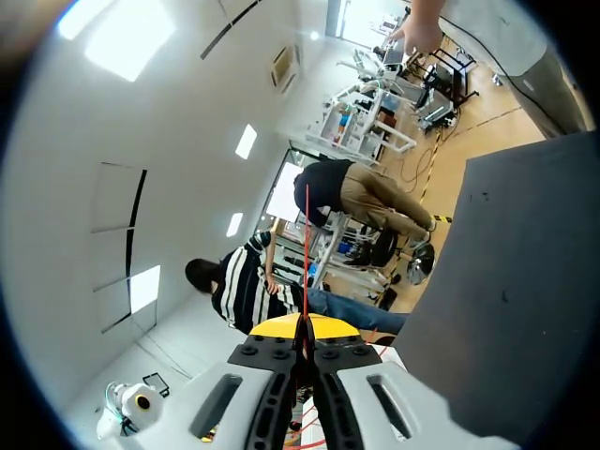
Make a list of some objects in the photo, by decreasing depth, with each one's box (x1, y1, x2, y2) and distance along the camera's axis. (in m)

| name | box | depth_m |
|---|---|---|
| ceiling light panel | [226, 213, 243, 237] | 4.375 |
| white metal frame | [306, 88, 417, 165] | 4.191 |
| ceiling light panel | [235, 125, 257, 159] | 3.271 |
| ceiling air conditioner | [270, 46, 299, 95] | 2.876 |
| white metal frame | [313, 213, 386, 293] | 2.020 |
| ceiling light panel | [130, 265, 160, 314] | 1.821 |

